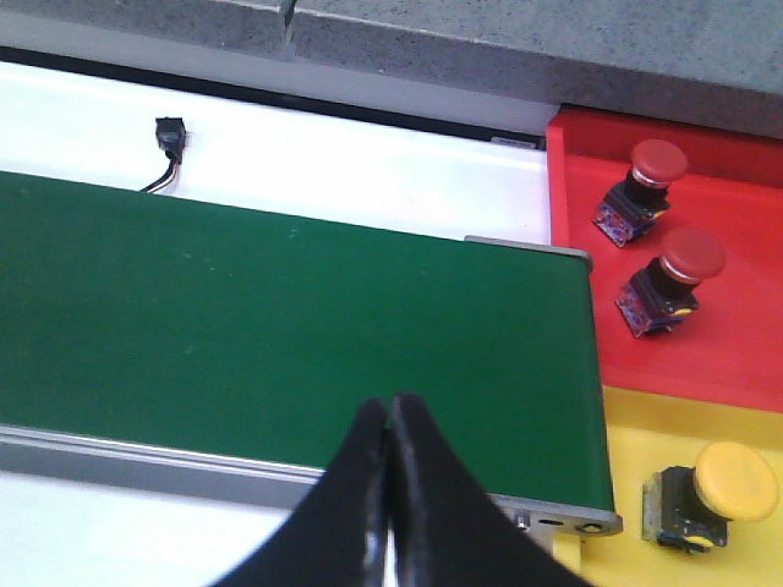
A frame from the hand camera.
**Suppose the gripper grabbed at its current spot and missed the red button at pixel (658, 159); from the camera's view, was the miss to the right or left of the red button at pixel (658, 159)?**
left

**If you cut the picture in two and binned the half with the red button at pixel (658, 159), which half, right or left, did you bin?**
right

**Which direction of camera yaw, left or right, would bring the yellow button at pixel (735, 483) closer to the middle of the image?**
right

